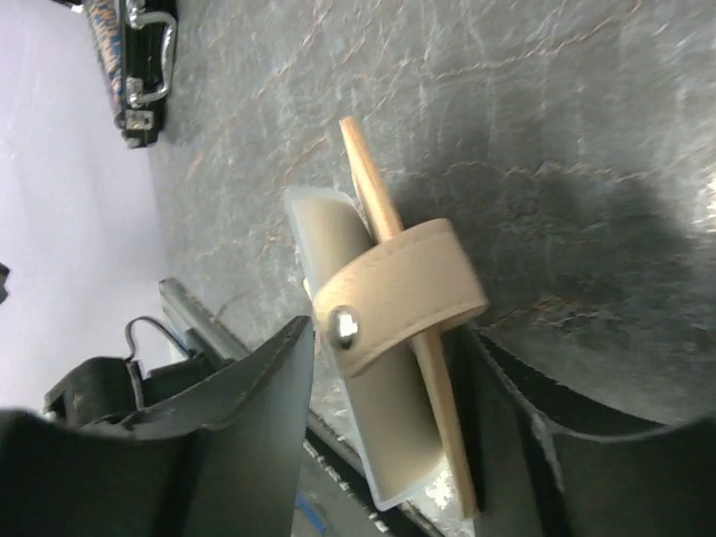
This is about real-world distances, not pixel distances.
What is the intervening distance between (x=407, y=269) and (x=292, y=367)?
3.5cm

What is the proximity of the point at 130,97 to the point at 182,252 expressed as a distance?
18.8cm

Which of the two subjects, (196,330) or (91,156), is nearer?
(196,330)

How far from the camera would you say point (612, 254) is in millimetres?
120

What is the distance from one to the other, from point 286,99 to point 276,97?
0.014m

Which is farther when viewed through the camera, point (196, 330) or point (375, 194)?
point (196, 330)

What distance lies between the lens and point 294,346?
0.376 ft

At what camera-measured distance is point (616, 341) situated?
0.123m

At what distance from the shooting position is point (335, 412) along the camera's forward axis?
0.293 metres

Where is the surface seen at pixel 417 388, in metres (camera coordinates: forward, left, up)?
(0.126, -0.016, -0.032)

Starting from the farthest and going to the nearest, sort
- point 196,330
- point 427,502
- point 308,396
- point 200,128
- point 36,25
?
point 36,25 > point 196,330 > point 200,128 > point 427,502 > point 308,396

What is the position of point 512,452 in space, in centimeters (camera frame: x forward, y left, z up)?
(7.4, -2.4, -2.9)

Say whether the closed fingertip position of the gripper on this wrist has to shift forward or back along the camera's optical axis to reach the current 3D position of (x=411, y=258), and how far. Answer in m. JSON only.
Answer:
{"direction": "back", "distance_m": 0.036}

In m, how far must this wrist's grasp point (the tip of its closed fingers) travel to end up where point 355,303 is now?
0.036

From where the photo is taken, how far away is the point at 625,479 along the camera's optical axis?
4.5 cm

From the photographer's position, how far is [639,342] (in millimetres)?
118

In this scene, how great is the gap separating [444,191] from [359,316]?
74 millimetres

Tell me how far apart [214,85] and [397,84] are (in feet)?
0.779

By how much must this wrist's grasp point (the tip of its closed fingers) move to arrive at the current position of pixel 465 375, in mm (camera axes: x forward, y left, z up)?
(-33, -19, -8)

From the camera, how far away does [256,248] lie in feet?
1.185

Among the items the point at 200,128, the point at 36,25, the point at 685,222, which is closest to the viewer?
the point at 685,222

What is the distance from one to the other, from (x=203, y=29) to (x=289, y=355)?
34.6cm

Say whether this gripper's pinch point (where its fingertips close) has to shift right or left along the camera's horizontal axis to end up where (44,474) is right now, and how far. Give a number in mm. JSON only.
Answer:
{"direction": "left", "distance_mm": 32}

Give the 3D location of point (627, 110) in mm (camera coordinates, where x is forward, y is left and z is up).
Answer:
(110, -64, 37)

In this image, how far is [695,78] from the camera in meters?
0.097

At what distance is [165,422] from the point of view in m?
0.071
